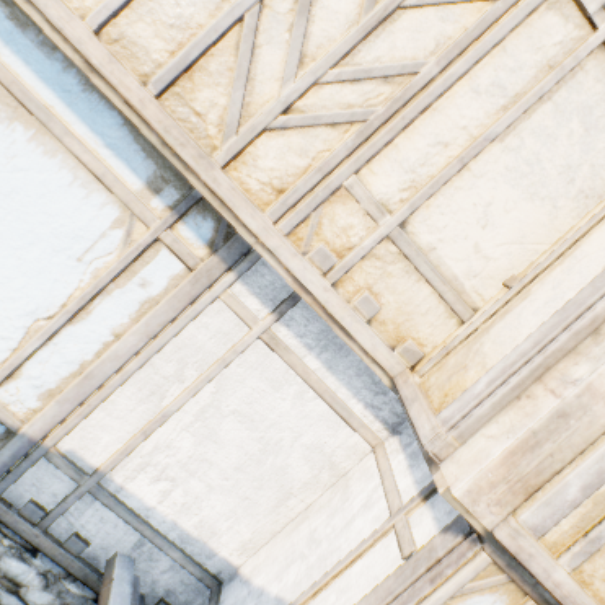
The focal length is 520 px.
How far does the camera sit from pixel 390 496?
11.8 ft

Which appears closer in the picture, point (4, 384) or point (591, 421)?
point (591, 421)

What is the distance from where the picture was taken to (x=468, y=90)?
10.0 ft

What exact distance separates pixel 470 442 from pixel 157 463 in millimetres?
2665

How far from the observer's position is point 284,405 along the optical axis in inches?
165

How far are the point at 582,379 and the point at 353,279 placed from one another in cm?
151

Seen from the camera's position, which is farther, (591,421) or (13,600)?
(13,600)

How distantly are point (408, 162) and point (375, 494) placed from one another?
2363mm

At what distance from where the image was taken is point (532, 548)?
8.01 feet

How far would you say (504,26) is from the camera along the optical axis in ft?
9.59

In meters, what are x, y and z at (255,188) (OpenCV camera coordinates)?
(-0.27, -0.70, 3.20)

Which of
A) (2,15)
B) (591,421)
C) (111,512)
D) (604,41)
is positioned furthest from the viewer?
(111,512)

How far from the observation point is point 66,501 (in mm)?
4340

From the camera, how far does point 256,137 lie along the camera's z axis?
3111mm

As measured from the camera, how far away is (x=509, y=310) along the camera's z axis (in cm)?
307

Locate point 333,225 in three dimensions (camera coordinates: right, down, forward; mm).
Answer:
(211, -487, 3261)

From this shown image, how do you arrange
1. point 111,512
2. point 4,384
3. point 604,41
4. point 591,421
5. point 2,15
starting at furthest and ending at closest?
point 111,512 > point 4,384 > point 2,15 > point 604,41 > point 591,421

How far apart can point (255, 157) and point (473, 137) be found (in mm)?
1359

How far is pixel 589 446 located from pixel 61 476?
12.5ft

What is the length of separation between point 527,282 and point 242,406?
2.35m

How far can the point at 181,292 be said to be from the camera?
12.9 ft

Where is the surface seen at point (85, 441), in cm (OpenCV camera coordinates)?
(-161, 104, 426)

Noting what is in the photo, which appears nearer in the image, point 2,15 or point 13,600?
point 2,15
